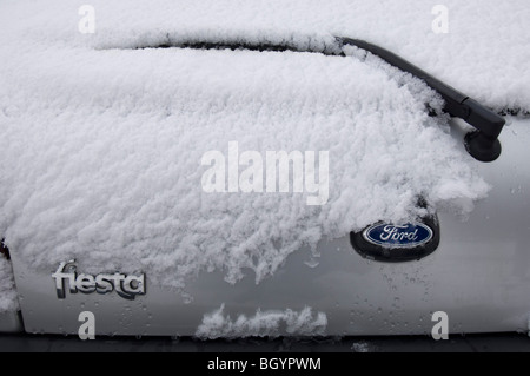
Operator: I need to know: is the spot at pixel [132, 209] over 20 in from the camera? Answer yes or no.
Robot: Yes
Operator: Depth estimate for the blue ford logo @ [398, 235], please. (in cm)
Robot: The depth is 101.6 cm.
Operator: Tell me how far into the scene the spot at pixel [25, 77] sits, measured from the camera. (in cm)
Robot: Roughly 111.5 cm.
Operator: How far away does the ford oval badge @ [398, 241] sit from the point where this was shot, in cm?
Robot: About 101.8 cm.
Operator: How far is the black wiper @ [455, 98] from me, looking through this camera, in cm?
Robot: 104.7 cm or so.
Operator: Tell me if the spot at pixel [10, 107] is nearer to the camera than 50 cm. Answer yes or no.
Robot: No
